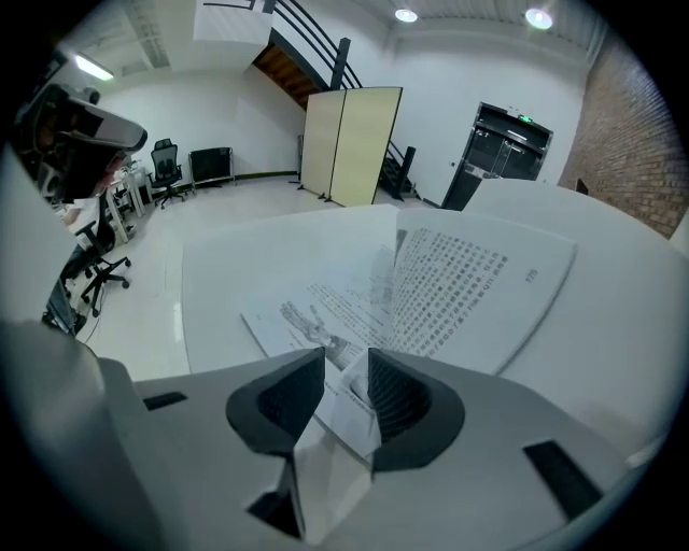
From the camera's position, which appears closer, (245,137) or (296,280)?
(296,280)

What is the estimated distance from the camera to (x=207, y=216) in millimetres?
1785

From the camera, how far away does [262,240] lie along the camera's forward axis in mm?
262

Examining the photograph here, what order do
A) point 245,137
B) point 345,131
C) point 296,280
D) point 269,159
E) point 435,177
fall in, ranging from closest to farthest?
point 296,280 < point 345,131 < point 245,137 < point 269,159 < point 435,177

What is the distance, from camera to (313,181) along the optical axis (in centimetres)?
279.2

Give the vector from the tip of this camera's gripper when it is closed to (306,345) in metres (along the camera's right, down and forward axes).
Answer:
(-0.031, 0.021, 0.042)

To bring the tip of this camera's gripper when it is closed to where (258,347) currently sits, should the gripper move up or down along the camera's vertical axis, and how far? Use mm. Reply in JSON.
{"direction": "down", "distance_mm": 22}

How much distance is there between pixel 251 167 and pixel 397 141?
4218 mm

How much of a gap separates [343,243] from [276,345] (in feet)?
0.688

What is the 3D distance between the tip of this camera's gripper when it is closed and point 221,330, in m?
0.128

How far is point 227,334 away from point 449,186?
5.316m

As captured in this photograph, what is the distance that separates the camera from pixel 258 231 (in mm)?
279

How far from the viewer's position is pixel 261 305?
0.173 meters

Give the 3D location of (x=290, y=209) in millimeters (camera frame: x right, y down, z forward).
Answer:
(-824, -917, 2276)

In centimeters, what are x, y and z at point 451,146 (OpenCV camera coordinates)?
(285.6, -331.5, 324.0)

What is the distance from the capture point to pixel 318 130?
221.5 cm

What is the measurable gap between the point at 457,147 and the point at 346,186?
3612 millimetres

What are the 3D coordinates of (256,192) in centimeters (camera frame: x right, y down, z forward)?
(-164.4, -145.9, 262.9)

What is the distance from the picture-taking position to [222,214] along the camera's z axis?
1.885 metres

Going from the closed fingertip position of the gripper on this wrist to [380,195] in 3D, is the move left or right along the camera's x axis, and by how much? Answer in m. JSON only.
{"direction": "right", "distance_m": 0.884}

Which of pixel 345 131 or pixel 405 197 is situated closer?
pixel 345 131

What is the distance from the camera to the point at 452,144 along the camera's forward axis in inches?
125.76

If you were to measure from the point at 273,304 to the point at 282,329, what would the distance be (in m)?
0.036

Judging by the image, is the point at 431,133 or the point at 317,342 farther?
the point at 431,133

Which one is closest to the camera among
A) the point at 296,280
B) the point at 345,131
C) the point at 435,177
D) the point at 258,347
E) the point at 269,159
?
the point at 258,347

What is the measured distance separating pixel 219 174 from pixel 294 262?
149.97 inches

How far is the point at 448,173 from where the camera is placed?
11.945 feet
